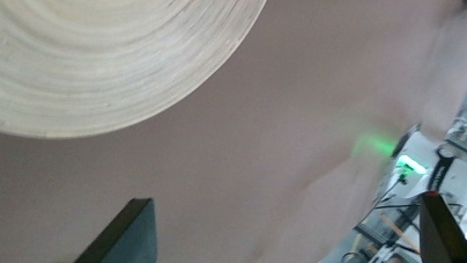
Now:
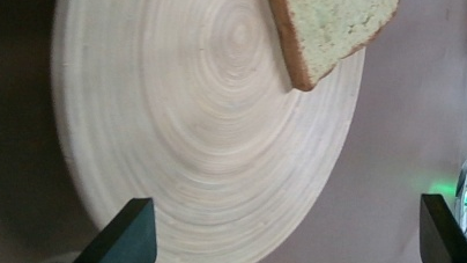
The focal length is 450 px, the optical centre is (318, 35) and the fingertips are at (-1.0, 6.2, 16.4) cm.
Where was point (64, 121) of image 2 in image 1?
out of view
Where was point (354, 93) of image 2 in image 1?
[252, 16]
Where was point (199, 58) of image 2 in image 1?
out of view
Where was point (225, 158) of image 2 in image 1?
[78, 33]
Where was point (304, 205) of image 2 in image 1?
[161, 103]
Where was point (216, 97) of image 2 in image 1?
out of view
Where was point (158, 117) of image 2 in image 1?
out of view
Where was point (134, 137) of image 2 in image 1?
out of view
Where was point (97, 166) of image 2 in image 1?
out of view
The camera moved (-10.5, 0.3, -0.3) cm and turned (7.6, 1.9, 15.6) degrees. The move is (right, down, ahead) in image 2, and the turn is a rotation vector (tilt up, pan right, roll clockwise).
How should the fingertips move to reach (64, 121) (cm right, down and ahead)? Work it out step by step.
In image 1: out of view, so can't triangulate
Depth by eye ≈ 17.6 cm
Right of the camera = (x - centre x) * depth / focal length = (64 - 318) * 17.6 / 450 = -9.9 cm
Down from the camera = (y - centre y) * depth / focal length = (121 - 35) * 17.6 / 450 = 3.4 cm
From the fingertips = (right, down, depth) - fingertips = (-9.9, 3.4, 17.6) - (-1.0, 6.2, 16.4) = (-8.9, -2.8, 1.2) cm
Is that point where the fingertips would close? no
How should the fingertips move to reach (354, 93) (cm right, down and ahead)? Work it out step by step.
In image 1: (252, 16)
Lens distortion: small
Without the rotation = (252, 16) rotated by (-7.6, -1.9, -15.6) degrees = (242, 96)
Shift in x = 242 - 354 = -112 px
Pixels from centre = 242 - 318 = -76 px
Depth = (focal length * move right - pixels from centre * move ahead) / shift = (450 * (-10.5) - (-76) * (-0.3)) / (-112) = (-4725 - 22.8) / (-112) = -4747.8 / (-112) = 42.4 cm
Right of the camera = (x - centre x) * depth / focal length = (354 - 318) * 42.4 / 450 = 3.4 cm
Down from the camera = (y - centre y) * depth / focal length = (93 - 35) * 42.4 / 450 = 5.5 cm
From the fingertips = (right, down, depth) - fingertips = (3.4, 5.5, 42.4) - (-1.0, 6.2, 16.4) = (4.4, -0.7, 26.0) cm
Is that point where the fingertips would close? no
